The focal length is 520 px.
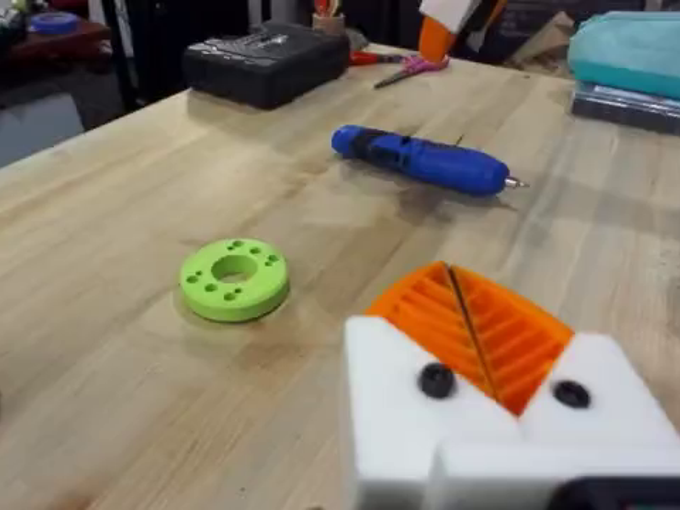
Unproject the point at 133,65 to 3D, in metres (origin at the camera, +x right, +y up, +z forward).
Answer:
(-0.843, 0.773, 2.088)

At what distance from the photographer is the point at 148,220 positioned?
50.6 cm

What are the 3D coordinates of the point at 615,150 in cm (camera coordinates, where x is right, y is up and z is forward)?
(35.0, 13.3, 67.2)

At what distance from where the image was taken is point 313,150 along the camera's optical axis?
2.110 feet

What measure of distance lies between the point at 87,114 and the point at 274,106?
1.124m

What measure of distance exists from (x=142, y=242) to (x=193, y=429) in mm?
217

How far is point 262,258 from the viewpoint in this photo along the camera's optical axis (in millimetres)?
432

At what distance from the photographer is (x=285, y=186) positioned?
0.570 metres

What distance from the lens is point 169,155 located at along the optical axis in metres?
0.619

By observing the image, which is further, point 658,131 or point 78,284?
point 658,131

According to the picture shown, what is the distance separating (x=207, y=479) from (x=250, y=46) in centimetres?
65.8

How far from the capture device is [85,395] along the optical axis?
33.8 cm

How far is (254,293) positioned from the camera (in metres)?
0.397

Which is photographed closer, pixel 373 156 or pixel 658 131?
pixel 373 156

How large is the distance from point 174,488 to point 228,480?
3.1 centimetres

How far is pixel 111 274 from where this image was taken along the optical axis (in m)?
0.439

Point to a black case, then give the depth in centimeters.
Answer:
(265,60), 72.6 centimeters

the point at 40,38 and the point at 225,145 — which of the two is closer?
the point at 225,145
